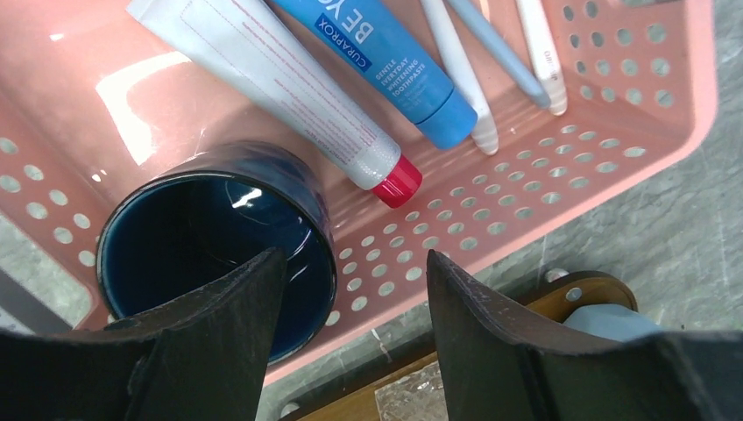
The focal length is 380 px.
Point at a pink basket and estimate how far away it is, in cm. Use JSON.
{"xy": [115, 109], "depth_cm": 19.2}
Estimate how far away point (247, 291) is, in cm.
10.3
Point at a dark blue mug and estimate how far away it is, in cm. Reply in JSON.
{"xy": [233, 205], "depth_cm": 21.7}
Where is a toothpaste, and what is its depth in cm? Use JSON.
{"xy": [228, 32], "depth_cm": 17.4}
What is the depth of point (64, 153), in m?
0.19
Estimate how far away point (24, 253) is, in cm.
21.3
